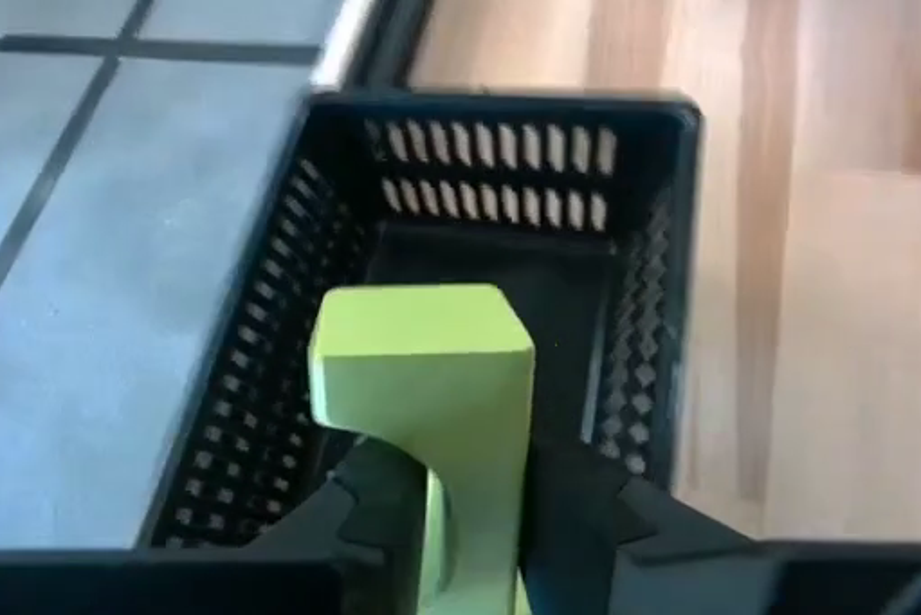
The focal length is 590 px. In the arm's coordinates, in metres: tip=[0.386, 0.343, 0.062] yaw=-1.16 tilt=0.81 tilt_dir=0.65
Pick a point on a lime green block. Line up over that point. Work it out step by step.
Lime green block: pixel (429, 388)
Where the gripper would land: (469, 431)
Offset right in the picture ≈ 0.001 m
Offset up in the picture ≈ -0.004 m
Picture right, in the arm's axes = (cos(yaw), sin(yaw)) = (cos(-1.16), sin(-1.16)) = (0.399, -0.917)
Picture up, in the arm's axes = (-sin(yaw), cos(yaw)) = (0.917, 0.399)
Move = offset right · picture right + offset up · picture up = 0.001 · (0.399, -0.917) + (-0.004) · (0.917, 0.399) = (-0.003, -0.003) m
New position = tip + move = (0.386, 0.343) + (-0.003, -0.003) = (0.383, 0.340) m
Distance to move = √((-0.003)² + (-0.003)²) = 0.004 m
Lined up to begin with (within 0.02 m)? 0.004 < 0.02, so yes
